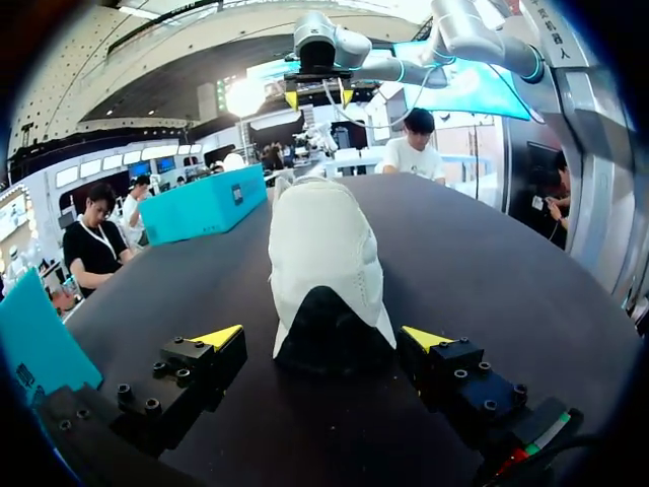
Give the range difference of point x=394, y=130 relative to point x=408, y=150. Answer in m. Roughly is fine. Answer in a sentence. Point x=394, y=130 is 3.8m farther back.
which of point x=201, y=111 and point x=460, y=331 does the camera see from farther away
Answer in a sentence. Point x=201, y=111 sits farther back.
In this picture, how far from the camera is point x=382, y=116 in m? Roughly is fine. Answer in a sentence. It's about 5.4m away.
